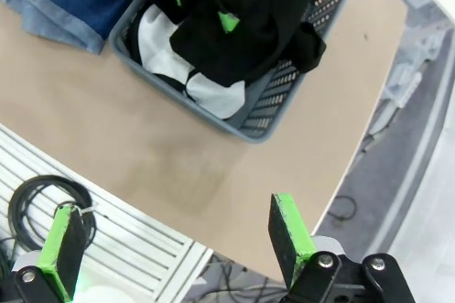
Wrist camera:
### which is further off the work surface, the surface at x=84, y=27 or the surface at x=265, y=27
It's the surface at x=265, y=27.

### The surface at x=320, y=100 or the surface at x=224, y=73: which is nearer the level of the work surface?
It's the surface at x=320, y=100.

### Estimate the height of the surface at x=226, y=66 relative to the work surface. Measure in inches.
Its height is 5.8 in.

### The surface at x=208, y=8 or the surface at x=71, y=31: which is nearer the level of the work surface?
It's the surface at x=71, y=31.

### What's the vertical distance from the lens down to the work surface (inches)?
The camera is at 19.6 in.

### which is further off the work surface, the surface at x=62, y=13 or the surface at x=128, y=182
The surface at x=62, y=13 is higher.

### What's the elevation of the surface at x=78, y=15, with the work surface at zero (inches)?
Its height is 1.2 in.

